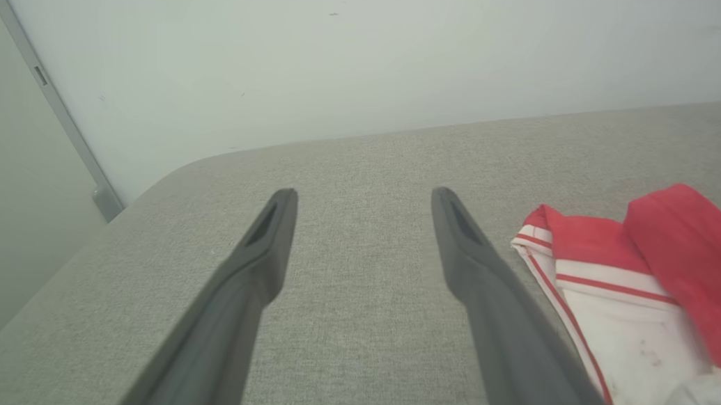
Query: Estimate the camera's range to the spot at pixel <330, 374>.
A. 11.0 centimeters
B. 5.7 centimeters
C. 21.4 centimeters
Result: C.
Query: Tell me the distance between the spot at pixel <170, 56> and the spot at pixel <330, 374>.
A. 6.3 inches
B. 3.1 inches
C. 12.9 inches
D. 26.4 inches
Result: D.
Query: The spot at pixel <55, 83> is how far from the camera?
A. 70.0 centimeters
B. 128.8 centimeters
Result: A.
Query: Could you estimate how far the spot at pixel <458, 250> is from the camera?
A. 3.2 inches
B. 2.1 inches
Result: A.
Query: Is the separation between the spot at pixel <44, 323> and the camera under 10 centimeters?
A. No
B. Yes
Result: A.
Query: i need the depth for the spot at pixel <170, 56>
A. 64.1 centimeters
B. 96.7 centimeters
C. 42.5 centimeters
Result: A.
